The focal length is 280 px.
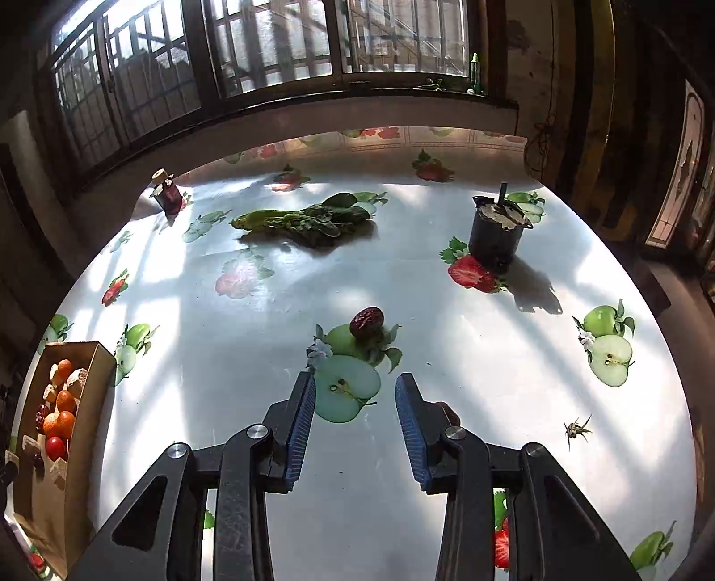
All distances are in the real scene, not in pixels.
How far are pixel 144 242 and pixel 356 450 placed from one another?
0.531m

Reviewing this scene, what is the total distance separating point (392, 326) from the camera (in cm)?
23.8

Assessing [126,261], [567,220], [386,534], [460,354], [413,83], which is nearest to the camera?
[386,534]

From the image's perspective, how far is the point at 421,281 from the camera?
27.0 cm

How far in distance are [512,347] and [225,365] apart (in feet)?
0.839

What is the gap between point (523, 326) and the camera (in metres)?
0.222

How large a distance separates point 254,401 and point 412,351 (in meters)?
0.135

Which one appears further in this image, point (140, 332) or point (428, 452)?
point (140, 332)

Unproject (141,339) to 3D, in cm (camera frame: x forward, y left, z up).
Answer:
(25.3, 25.1, -3.7)

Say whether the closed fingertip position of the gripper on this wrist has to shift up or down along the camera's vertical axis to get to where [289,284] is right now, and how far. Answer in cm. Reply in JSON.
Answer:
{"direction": "up", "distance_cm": 6.2}

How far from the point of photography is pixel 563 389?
0.577ft

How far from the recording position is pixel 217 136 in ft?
3.078

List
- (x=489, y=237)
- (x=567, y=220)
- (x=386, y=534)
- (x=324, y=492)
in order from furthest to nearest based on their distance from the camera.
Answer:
(x=567, y=220) → (x=489, y=237) → (x=324, y=492) → (x=386, y=534)

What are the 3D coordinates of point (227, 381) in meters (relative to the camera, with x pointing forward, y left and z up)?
(0.214, 0.109, -0.063)

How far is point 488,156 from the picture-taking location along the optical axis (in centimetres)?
41.8

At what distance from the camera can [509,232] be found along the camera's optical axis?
9.40 inches

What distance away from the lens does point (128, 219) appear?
1.197 metres

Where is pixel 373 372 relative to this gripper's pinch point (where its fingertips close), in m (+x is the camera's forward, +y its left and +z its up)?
(0.082, -0.015, -0.013)

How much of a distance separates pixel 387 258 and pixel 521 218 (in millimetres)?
161

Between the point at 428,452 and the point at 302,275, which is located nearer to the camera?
the point at 428,452

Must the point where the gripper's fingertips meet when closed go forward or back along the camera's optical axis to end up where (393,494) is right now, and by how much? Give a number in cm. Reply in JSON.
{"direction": "forward", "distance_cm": 2.0}

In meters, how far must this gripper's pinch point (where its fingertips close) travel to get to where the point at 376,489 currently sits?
0.088

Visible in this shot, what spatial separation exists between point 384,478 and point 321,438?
54 mm

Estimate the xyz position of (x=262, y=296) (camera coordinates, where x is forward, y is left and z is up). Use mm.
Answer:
(277, 96, 13)

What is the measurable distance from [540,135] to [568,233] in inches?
42.05

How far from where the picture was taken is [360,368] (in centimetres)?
21.4

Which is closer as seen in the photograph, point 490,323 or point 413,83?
point 490,323
